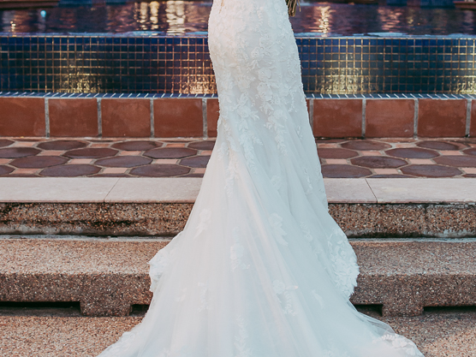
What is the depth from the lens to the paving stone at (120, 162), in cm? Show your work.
Edges: (96, 162), (151, 160)
Real size parallel to the image plane ≈ 27.6 cm
Size in the image = √((151 - 96)² + (162 - 160)²) = 55 px
Focal length ≈ 690 px
Depth = focal length × real size / size in the image = 690 × 27.6 / 55 = 346.3 cm
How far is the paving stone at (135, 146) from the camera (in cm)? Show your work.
Edges: (112, 145), (158, 145)
Real size parallel to the image plane ≈ 26.1 cm
Size in the image = 158 - 112 = 46 px
Depth = focal length × real size / size in the image = 690 × 26.1 / 46 = 391.5 cm
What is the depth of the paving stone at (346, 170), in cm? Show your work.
Edges: (321, 171), (370, 171)
Real size parallel to the image plane ≈ 23.9 cm
Size in the image = 370 - 321 = 49 px
Depth = focal length × real size / size in the image = 690 × 23.9 / 49 = 336.6 cm
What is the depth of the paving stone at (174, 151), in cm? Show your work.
Edges: (145, 153), (197, 151)
Real size parallel to the image plane ≈ 27.8 cm
Size in the image = √((197 - 145)² + (153 - 151)²) = 52 px
Depth = focal length × real size / size in the image = 690 × 27.8 / 52 = 368.9 cm
